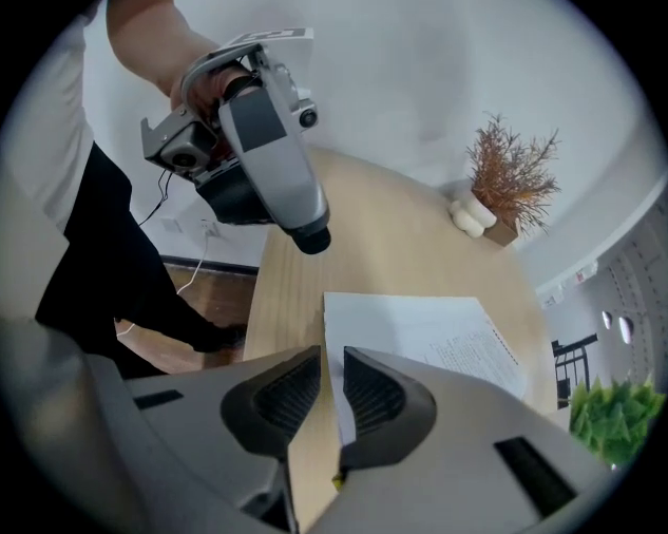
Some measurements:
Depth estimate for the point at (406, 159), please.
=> about 36.7 cm
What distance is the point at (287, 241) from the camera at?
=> about 16.6 cm
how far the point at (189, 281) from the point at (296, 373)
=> about 97.2 cm
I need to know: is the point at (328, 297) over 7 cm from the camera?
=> yes
